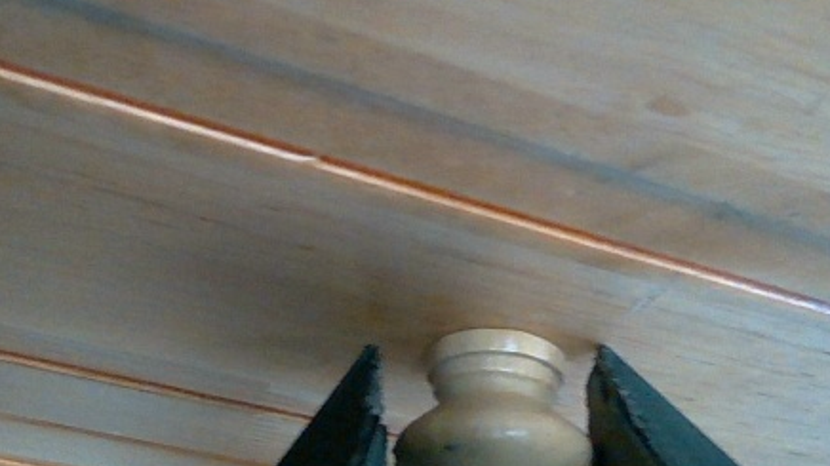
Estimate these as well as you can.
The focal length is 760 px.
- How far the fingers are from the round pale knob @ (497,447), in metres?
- 0.017 m.
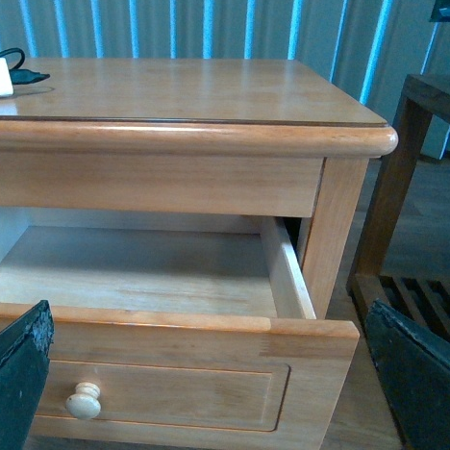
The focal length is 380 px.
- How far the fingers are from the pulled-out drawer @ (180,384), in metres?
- 0.202 m.
